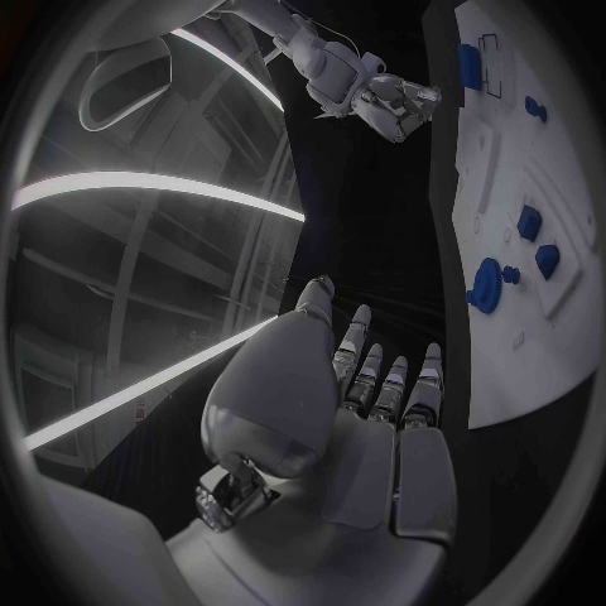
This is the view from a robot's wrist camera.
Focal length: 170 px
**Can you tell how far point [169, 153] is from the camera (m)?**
I'd estimate 1.22 meters.

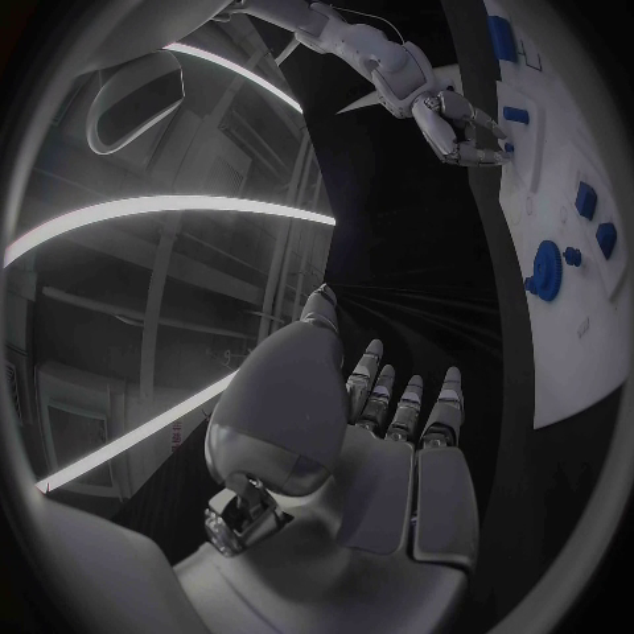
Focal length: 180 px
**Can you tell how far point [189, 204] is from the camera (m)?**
I'd estimate 1.02 meters.

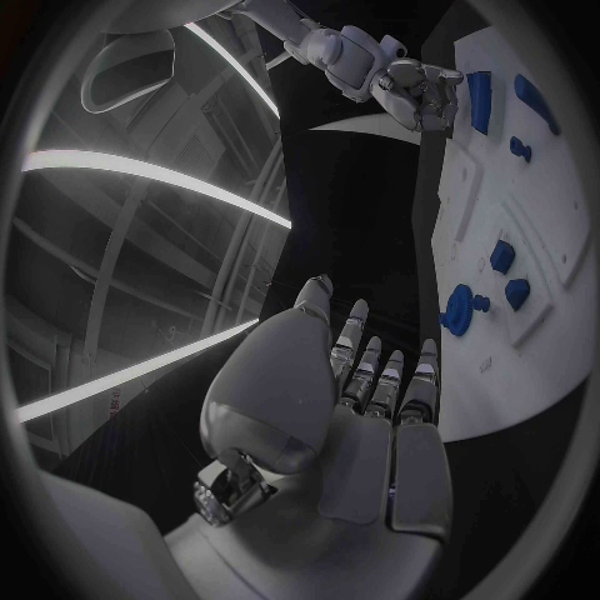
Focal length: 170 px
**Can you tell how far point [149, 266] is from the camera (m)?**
I'd estimate 1.38 meters.

